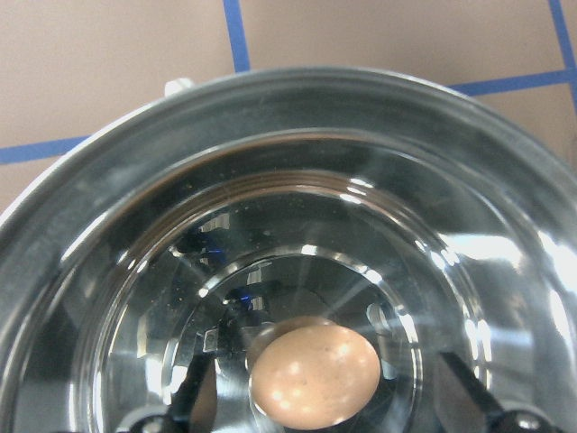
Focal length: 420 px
**The egg @ (315, 376) closer than 6 centimeters to the fingertips? Yes or no?**
Yes.

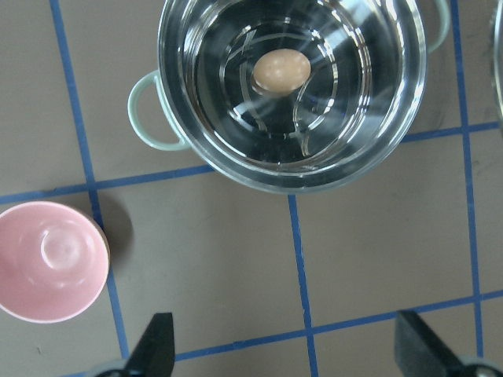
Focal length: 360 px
**The egg @ (281, 71) closer than 20 centimeters to the fingertips? Yes or no?**
No.

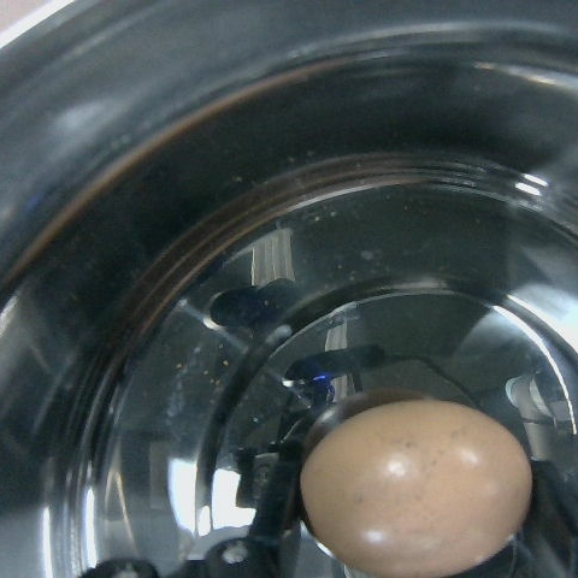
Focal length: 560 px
**The egg @ (416, 488) closer than 1 centimeter to the fingertips? Yes or no?**
No.

